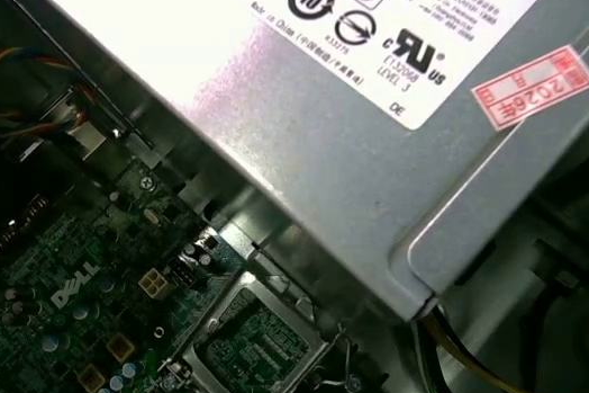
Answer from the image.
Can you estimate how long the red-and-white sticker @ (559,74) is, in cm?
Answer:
~1.5 cm
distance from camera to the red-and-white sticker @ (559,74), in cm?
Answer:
~5.9 cm
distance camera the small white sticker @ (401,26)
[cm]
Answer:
~6.3 cm
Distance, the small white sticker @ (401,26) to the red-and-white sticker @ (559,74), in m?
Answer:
~0.022 m
